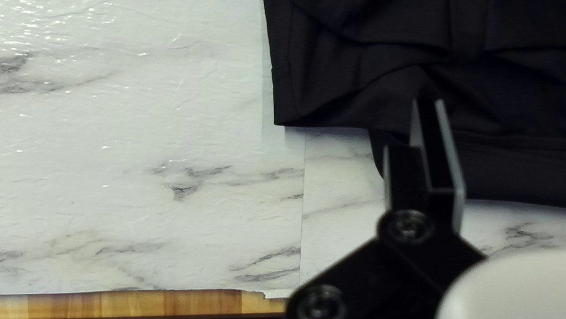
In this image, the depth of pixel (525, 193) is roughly 36 centimeters.
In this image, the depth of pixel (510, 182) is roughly 36 centimeters.
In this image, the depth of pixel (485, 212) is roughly 40 centimeters.
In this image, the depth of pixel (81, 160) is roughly 39 centimeters.
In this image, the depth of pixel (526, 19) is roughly 35 centimeters.
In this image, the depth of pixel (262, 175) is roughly 39 centimeters.
